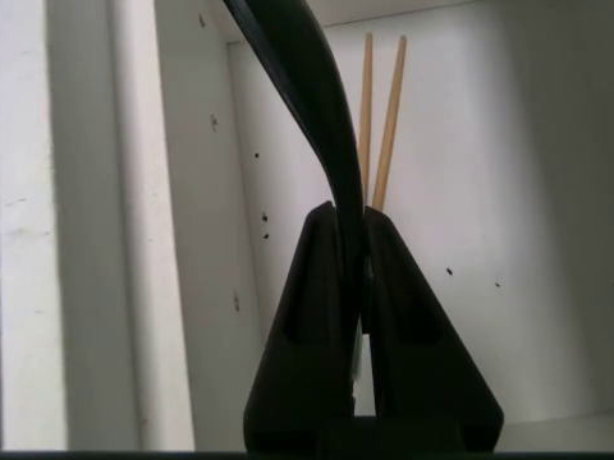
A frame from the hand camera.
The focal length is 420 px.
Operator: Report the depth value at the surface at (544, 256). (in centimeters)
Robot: It's 25.7 centimeters away.
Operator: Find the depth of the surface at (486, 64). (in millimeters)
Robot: Estimated at 279 millimeters.
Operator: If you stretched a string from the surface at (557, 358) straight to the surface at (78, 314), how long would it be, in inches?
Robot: That's roughly 10.1 inches.
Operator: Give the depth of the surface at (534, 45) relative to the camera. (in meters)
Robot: Somewhere near 0.276 meters.
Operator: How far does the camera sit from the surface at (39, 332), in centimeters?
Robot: It's about 10.9 centimeters away.
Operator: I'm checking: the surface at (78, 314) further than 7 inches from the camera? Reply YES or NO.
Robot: NO
